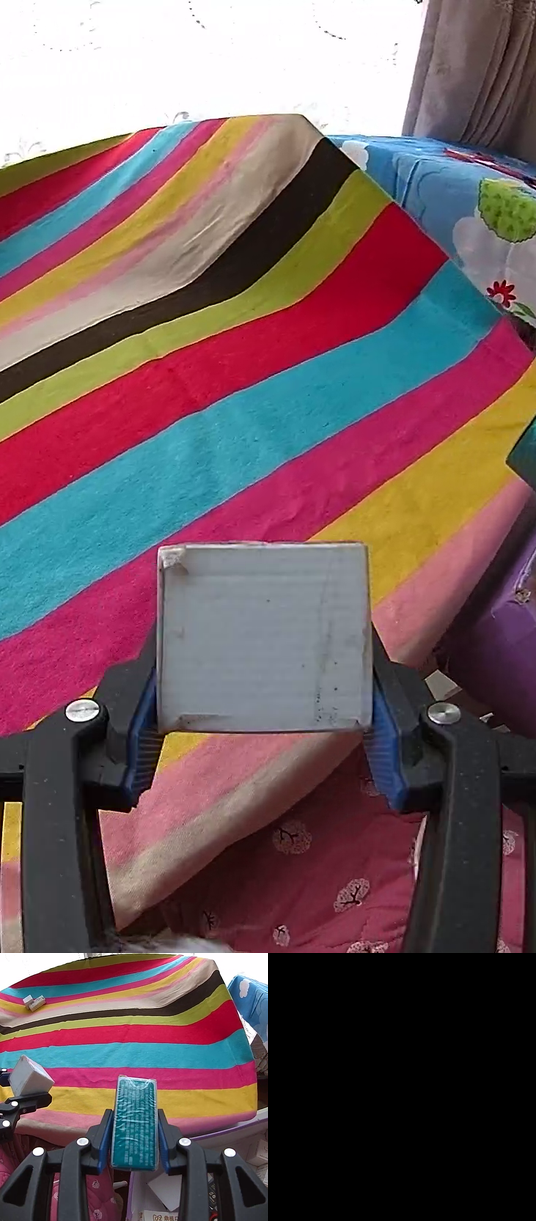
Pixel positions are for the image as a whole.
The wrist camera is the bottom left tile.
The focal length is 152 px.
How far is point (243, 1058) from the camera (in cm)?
22.4
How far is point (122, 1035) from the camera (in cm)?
30.8
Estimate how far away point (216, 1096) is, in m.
0.203
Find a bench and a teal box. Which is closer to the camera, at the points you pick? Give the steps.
Bench: pixel (107, 1042), depth ≈ 29.6 cm
Teal box: pixel (135, 1122), depth ≈ 9.5 cm
Comparison: 9.5 < 29.6
Answer: teal box
